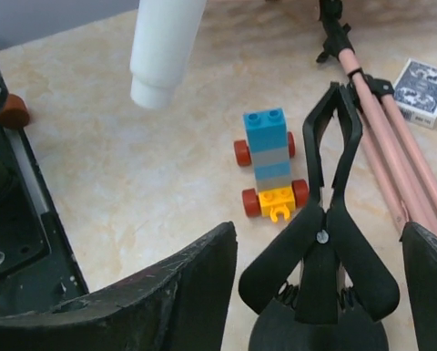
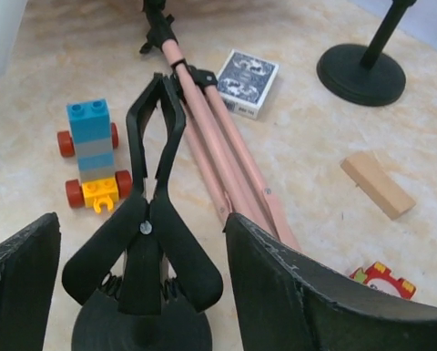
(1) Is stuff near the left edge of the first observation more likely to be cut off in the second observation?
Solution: Yes.
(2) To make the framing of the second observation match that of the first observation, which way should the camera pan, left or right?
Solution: Left.
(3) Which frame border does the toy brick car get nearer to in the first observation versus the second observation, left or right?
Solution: Right.
